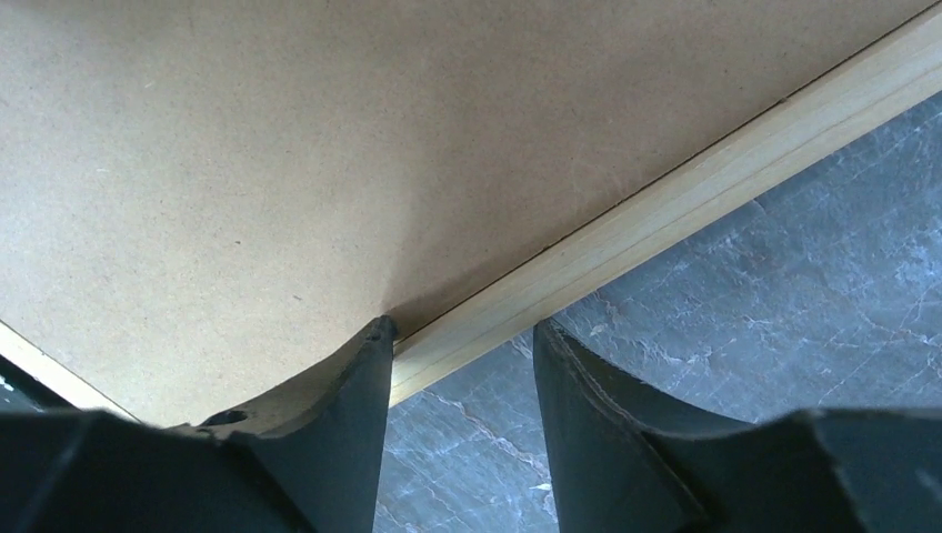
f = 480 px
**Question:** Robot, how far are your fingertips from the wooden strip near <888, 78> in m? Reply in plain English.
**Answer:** The distance from the fingertips to the wooden strip near <888, 78> is 0.120 meters.

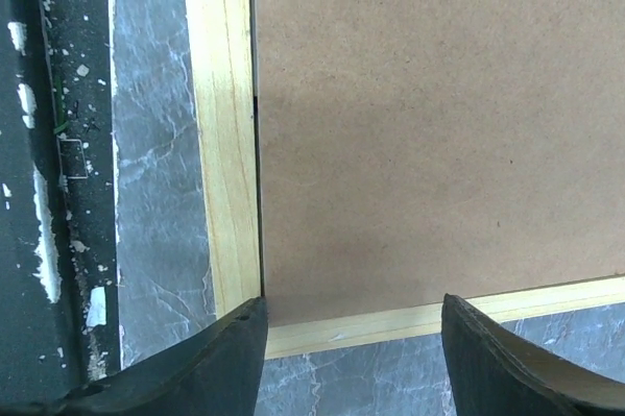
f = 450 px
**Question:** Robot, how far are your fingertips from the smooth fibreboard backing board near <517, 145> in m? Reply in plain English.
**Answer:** The distance from the fingertips to the smooth fibreboard backing board near <517, 145> is 0.085 meters.

